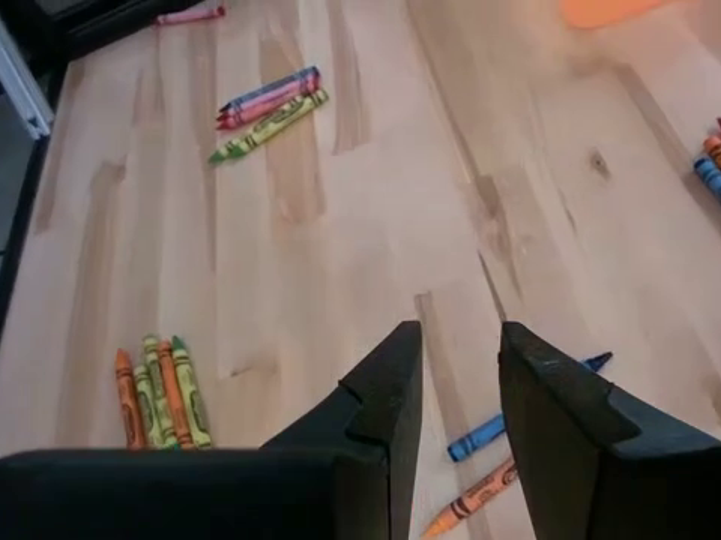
### Is the blue crayon @ (482, 435) within 300mm of the gripper's fingertips in a straight line?
Yes

### Would the gripper's fingertips pass the orange crayon @ (469, 504) on a forward move of 44mm?
No

